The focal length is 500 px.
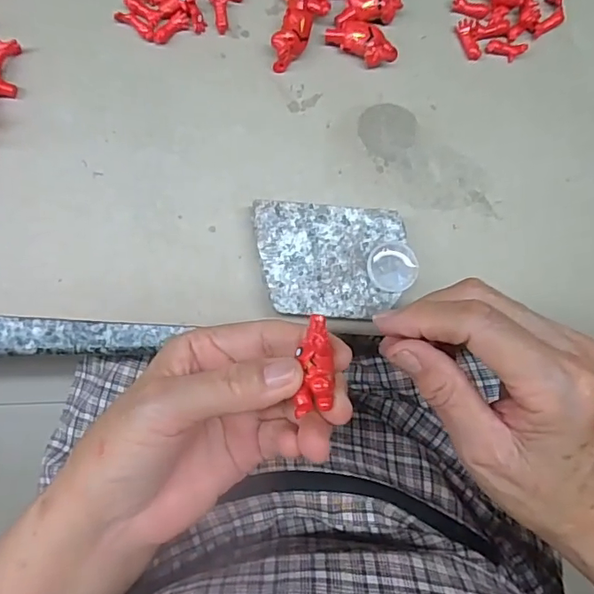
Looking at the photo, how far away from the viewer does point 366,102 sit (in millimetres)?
296

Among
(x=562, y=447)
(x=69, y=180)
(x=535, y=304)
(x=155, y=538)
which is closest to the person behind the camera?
(x=562, y=447)

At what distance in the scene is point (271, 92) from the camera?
0.29m

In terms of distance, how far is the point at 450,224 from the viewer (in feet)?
0.97

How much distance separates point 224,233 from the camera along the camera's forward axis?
0.933ft

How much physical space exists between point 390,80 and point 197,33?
4.56 inches

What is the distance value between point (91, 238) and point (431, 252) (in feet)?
0.63

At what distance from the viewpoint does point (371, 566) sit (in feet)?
0.74

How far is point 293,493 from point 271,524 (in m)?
0.03

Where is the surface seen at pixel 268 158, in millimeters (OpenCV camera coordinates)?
(-17, -80, 288)

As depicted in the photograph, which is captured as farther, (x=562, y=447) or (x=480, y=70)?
(x=480, y=70)

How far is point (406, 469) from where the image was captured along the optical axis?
13.07 inches

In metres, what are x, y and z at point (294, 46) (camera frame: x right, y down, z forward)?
(-0.001, -0.141, 0.281)

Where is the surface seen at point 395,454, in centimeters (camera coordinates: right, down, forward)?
(6.7, 10.7, 34.0)

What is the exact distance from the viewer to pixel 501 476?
0.661ft

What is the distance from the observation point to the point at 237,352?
0.748 ft

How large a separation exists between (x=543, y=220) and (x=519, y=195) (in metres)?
0.02

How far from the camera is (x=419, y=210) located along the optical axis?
292mm

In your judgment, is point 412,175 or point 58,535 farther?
point 412,175

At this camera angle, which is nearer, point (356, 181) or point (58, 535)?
point (58, 535)

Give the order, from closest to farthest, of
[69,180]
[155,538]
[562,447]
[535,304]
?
[562,447] → [155,538] → [69,180] → [535,304]

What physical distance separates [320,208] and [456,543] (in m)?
0.22

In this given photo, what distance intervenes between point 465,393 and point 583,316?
0.486 ft
